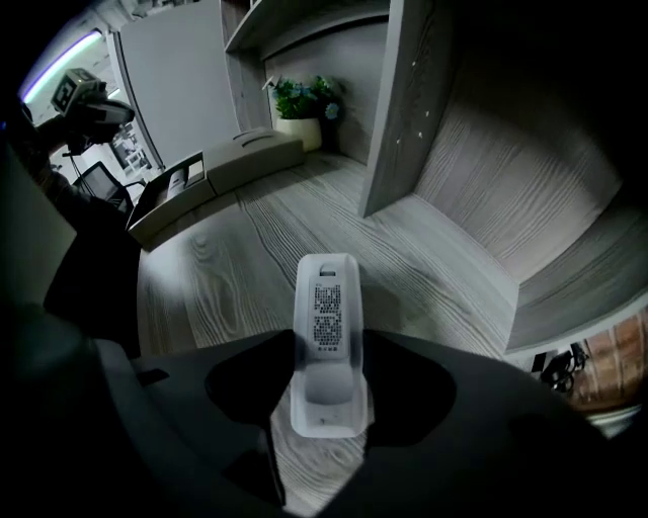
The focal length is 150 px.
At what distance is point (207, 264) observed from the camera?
151 mm

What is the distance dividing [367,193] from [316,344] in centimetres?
16.5

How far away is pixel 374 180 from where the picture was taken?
15.8cm

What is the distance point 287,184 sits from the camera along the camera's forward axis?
0.243m

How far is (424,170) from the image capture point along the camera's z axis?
0.205 m

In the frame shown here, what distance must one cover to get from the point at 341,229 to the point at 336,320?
0.380ft

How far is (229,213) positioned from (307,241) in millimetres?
136

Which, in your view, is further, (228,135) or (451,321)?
(228,135)

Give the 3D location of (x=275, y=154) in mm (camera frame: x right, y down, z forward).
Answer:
(-97, -191, 245)

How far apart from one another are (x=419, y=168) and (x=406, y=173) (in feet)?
0.140

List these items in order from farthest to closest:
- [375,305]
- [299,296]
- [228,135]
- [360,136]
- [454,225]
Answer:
[228,135] > [360,136] > [454,225] > [375,305] > [299,296]

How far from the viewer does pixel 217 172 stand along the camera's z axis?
0.665ft

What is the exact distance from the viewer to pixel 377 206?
0.660 ft

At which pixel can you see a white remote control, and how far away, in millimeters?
(326,333), 95 millimeters

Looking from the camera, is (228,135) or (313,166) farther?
(228,135)

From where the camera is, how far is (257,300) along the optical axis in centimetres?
13.1

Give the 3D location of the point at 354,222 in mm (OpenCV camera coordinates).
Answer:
(35, -45, 192)

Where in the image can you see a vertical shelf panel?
[400, 102]

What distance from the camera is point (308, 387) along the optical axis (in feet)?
0.266
